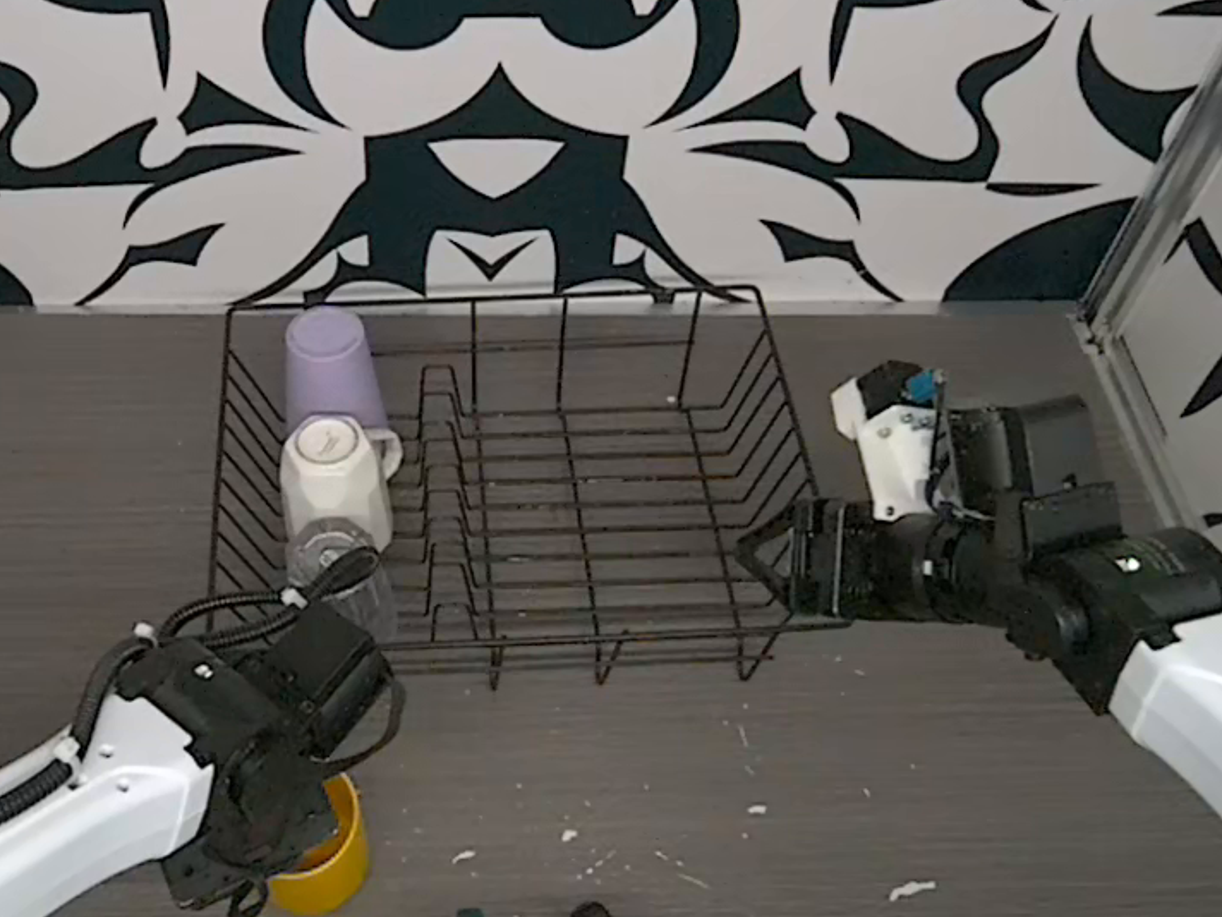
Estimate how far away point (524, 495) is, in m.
1.079
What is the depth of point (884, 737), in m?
0.952
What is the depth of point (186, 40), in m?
1.071
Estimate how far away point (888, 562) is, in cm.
70.9
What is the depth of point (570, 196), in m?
1.187
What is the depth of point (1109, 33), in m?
1.059
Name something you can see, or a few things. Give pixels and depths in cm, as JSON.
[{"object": "white ceramic mug", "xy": [328, 464], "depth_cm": 95.1}, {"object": "black wire dish rack", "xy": [584, 481], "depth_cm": 108.0}, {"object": "clear glass cup", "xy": [313, 545], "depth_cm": 93.9}, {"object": "lavender plastic cup", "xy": [330, 352], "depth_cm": 99.5}]
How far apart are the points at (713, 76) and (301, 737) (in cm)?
69.9
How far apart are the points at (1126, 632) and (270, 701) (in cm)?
37.5
